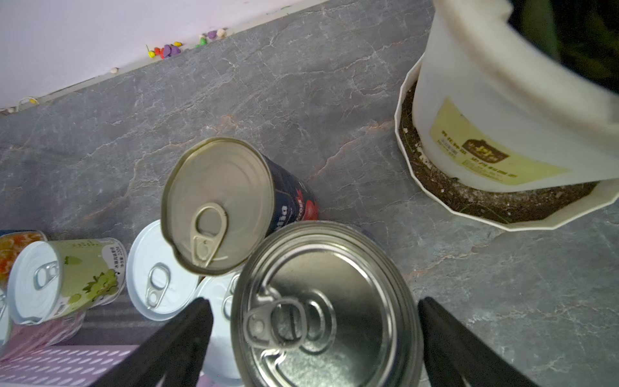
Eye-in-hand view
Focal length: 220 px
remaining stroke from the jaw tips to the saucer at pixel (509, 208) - 9 cm.
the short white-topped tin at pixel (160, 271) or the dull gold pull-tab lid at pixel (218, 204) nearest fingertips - The dull gold pull-tab lid.
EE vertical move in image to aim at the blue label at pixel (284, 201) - Up.
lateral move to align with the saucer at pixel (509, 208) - Right: 16 cm.
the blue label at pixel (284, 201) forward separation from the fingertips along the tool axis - 5 cm.
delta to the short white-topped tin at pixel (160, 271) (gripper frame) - Left: 13 cm, down: 5 cm, forward: 7 cm.
